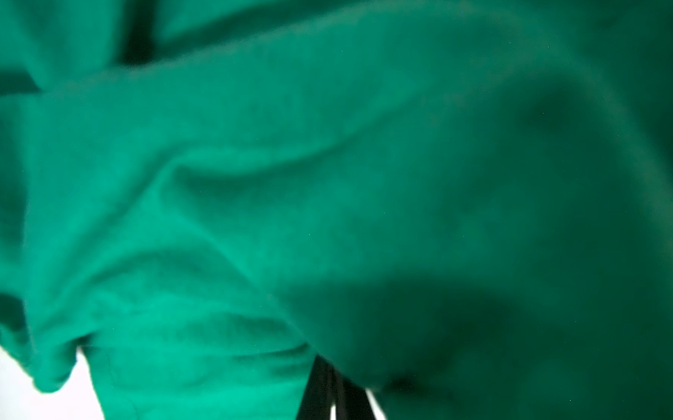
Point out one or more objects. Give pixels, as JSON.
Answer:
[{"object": "tee", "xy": [335, 182]}]

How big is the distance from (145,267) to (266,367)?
5.9 centimetres

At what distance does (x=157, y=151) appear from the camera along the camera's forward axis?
0.066 metres

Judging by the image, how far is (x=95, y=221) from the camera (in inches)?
2.89

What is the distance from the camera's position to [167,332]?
0.091 meters

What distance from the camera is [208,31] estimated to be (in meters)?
0.062

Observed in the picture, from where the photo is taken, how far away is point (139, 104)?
0.063 meters

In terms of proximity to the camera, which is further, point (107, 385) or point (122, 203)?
point (107, 385)

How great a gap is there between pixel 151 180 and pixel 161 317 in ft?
0.163

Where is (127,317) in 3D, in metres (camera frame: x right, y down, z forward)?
(-0.074, 0.036, 0.088)

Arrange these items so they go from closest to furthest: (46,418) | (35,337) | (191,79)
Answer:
1. (191,79)
2. (35,337)
3. (46,418)

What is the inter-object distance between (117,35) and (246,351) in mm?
100

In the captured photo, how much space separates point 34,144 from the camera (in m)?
0.071

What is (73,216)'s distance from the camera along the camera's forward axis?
72mm

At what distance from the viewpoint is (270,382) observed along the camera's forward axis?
105 mm

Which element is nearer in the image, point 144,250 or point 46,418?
point 144,250

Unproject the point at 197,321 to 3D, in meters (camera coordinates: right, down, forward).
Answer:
(-0.051, 0.038, 0.091)
